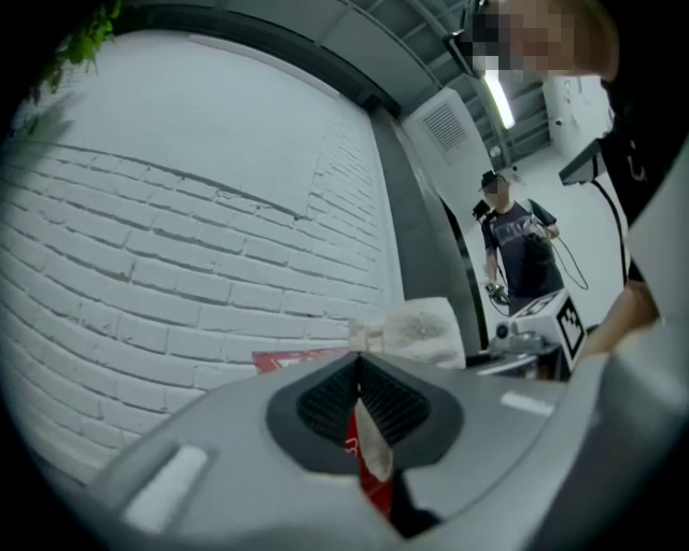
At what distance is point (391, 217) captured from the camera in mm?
826

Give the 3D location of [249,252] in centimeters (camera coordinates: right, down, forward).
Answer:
(-25.3, -5.3, 37.4)

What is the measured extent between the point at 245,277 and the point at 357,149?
1.087m

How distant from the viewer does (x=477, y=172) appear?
1733 millimetres

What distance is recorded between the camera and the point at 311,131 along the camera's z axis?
0.689 m

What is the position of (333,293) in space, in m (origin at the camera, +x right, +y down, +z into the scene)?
(-0.048, 0.063, 0.500)

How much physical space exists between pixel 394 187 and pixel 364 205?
0.271m

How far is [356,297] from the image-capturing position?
0.556 meters

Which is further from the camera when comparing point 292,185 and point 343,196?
point 343,196

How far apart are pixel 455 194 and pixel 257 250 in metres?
2.922

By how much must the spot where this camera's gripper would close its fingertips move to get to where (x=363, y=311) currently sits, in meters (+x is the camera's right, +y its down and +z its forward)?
(0.044, 0.081, 0.442)

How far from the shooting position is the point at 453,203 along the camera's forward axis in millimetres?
2377

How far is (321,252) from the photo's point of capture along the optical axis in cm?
51.9

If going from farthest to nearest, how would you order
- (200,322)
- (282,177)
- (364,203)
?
(364,203)
(282,177)
(200,322)

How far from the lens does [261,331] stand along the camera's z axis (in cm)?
33.8

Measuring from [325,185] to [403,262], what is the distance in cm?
47.6

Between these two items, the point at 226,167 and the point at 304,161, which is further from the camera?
the point at 304,161

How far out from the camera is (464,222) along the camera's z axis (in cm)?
248.7

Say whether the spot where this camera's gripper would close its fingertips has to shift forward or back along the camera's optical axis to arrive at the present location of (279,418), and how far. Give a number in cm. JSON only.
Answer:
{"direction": "back", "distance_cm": 6.8}

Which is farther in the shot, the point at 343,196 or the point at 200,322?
the point at 343,196

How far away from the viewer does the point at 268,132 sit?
51.0cm

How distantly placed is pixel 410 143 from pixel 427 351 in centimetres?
175.6

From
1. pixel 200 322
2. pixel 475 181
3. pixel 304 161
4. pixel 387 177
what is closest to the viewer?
pixel 200 322

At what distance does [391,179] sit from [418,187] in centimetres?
24.7

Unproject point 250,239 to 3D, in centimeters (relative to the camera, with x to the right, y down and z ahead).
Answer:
(-25.8, -8.9, 38.4)

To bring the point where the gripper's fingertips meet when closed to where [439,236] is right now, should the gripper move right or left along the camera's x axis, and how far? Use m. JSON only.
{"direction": "right", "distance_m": 0.386}

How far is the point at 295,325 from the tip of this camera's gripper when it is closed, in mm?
330
